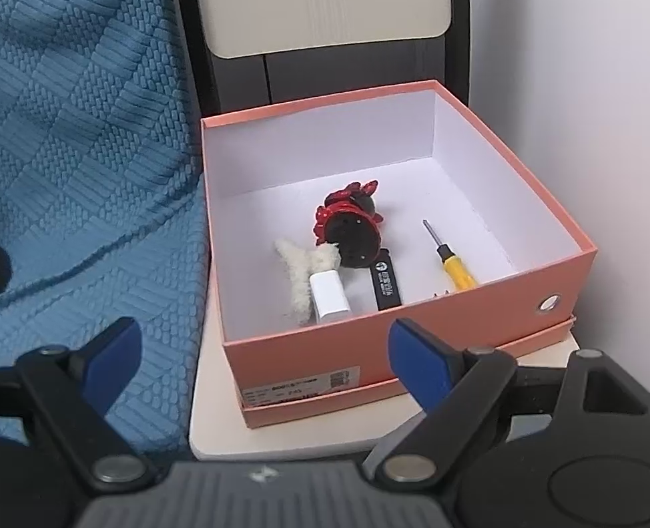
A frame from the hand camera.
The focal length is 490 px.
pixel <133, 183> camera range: 24 inches
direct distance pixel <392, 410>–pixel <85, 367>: 14 inches
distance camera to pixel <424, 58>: 41 inches
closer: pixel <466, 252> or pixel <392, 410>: Pixel <392, 410>
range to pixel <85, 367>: 4 inches
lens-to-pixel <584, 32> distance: 19 inches
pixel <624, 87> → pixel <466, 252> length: 11 inches
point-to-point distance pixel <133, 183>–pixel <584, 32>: 25 inches
